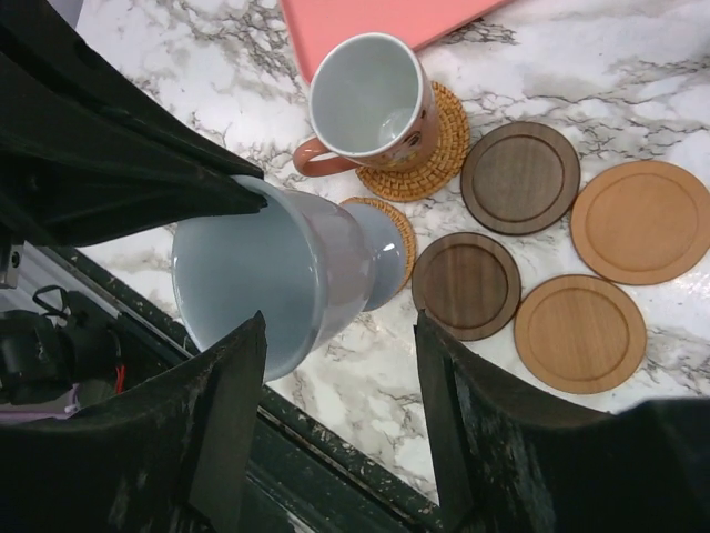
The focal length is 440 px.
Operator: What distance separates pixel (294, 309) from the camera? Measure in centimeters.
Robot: 21.9
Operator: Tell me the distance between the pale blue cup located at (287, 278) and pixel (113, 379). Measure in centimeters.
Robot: 40.8
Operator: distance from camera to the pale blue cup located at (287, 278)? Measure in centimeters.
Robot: 22.7
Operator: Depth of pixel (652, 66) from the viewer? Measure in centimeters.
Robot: 31.3
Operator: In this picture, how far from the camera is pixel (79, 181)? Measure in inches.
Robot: 5.9
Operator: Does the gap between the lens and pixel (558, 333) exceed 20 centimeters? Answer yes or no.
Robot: Yes
